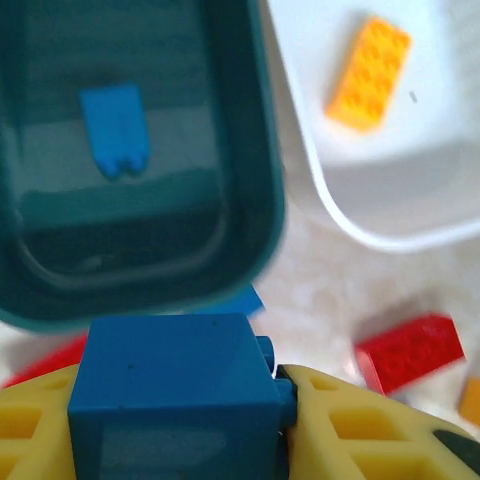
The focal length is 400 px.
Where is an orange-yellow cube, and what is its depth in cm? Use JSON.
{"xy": [362, 99], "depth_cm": 24.8}
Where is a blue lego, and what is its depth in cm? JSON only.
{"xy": [177, 397], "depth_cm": 6.7}
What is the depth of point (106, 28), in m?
0.247
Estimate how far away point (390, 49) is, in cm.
25.0
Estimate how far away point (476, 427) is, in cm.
28.7
